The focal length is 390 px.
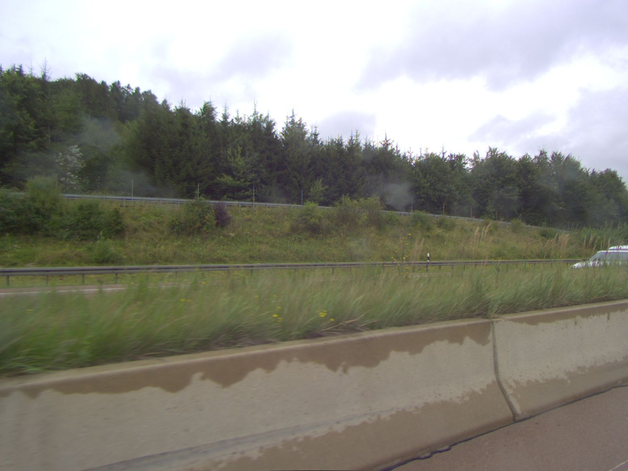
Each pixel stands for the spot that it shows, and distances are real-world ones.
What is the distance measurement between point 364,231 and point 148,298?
33110 mm

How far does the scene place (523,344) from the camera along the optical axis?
3782 mm

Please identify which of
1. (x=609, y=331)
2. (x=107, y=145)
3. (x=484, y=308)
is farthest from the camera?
(x=107, y=145)

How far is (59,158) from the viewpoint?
3212 cm

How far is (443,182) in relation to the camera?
5558cm

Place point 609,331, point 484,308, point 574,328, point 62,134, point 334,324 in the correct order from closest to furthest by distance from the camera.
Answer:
point 334,324 < point 484,308 < point 574,328 < point 609,331 < point 62,134

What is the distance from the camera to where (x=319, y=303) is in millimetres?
2820

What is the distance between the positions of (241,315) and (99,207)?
84.1 feet

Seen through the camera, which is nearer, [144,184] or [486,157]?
[144,184]

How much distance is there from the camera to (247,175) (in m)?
40.3

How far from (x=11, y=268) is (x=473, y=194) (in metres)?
59.9

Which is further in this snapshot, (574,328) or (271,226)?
(271,226)

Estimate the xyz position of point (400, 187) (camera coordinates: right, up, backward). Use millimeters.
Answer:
(12222, 6460, -54182)

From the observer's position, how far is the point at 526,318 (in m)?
3.69

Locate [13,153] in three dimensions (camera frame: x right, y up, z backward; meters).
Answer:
(-25.19, 6.59, -32.85)

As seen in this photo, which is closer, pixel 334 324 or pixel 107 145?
pixel 334 324

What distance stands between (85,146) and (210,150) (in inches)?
473

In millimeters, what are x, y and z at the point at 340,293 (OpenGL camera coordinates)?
(228, -490, -3360)

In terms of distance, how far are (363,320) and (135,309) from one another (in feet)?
5.60

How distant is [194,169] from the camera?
1528 inches

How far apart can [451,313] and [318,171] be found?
4861 centimetres

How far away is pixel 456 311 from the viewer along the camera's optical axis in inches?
135

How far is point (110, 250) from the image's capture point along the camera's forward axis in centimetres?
2233
